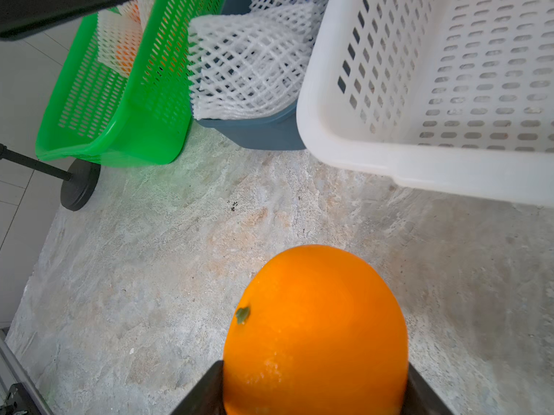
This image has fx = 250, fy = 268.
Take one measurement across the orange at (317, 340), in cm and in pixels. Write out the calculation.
Real size ≈ 6.0 cm
Opposite edges: (226, 340), (407, 340)
Size in pixels = 407 - 226 = 181 px
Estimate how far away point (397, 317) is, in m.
0.081
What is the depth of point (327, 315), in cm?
7.5
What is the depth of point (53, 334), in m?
0.421
